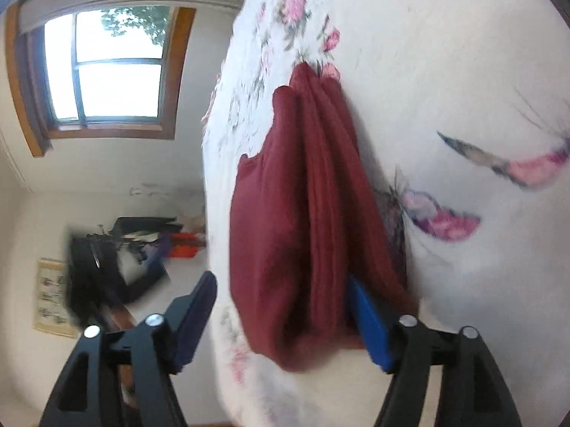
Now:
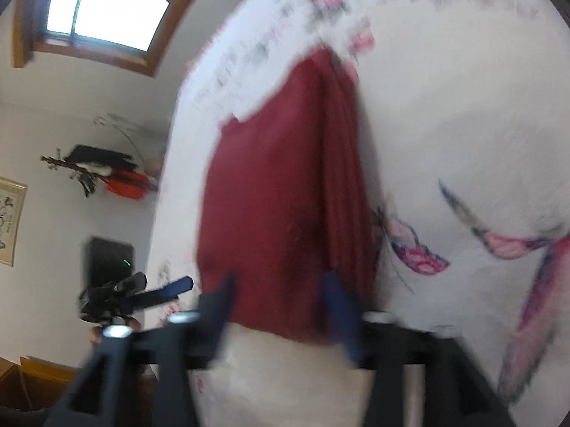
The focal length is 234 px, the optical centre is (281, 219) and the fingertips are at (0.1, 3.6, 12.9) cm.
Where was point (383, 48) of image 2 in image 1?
[348, 36]
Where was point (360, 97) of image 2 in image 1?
[345, 89]
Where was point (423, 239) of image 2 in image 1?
[443, 201]
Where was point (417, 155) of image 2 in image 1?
[410, 120]
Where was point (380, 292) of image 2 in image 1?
[416, 278]
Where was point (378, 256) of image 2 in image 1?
[403, 238]
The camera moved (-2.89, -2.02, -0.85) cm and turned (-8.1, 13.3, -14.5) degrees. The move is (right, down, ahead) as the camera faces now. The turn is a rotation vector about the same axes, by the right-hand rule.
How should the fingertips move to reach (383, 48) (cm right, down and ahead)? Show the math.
In image 1: (348, 36)
Lens distortion: too large to triangulate
Estimated depth ≈ 18.0 cm
Right of the camera ≈ 10.8 cm
Down from the camera ≈ -18.0 cm
From the fingertips = (right, down, depth) - fingertips = (10.8, -18.0, 18.0) - (0.1, 3.6, 12.9) = (10.7, -21.6, 5.1) cm
Would the fingertips close on that exact spot? no
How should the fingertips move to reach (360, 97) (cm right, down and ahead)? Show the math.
In image 1: (345, 89)
Lens distortion: significant, but it mostly cancels in the depth
Without the rotation = (345, 89) rotated by (8.1, -13.3, 14.5) degrees = (328, 65)
Shift in x = 328 - 360 = -32 px
Pixels from centre = 328 - 281 = 47 px
Depth = (focal length · move right - pixels from centre · move ahead) / shift = (234 · (-2.89) - 47 · (-0.85)) / (-32) = (-676.26 - (-39.95)) / (-32) = -636.31 / (-32) = 19.9 cm
Right of the camera ≈ 7.8 cm
Down from the camera ≈ -12.1 cm
From the fingertips = (right, down, depth) - fingertips = (7.8, -12.1, 19.9) - (0.1, 3.6, 12.9) = (7.7, -15.7, 7.0) cm
Would the fingertips close on that exact spot? no
